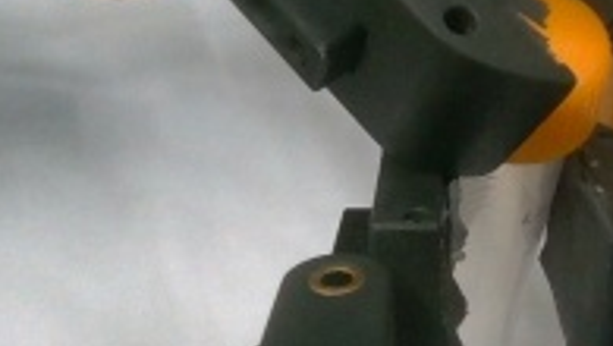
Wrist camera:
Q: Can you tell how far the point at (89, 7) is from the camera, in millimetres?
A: 350 millimetres
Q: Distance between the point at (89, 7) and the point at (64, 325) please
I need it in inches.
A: 6.6 inches
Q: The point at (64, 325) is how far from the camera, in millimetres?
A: 246 millimetres
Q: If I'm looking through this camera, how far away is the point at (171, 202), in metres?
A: 0.269 metres
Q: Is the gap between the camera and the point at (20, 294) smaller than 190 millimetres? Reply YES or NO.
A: NO
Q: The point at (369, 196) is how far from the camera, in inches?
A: 9.9 inches
